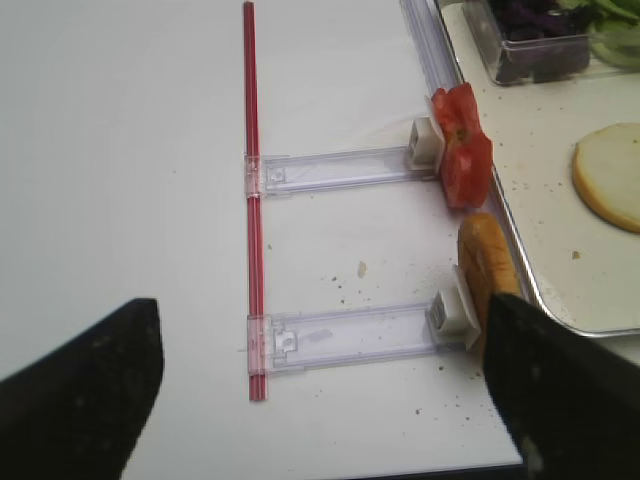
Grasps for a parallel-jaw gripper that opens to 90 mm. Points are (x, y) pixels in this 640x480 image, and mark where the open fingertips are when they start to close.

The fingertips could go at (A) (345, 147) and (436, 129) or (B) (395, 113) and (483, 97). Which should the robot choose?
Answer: B

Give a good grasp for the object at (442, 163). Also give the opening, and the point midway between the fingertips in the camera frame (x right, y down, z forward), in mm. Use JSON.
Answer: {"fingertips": [[388, 151], [503, 136]], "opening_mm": 86, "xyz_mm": [92, -54, 364]}

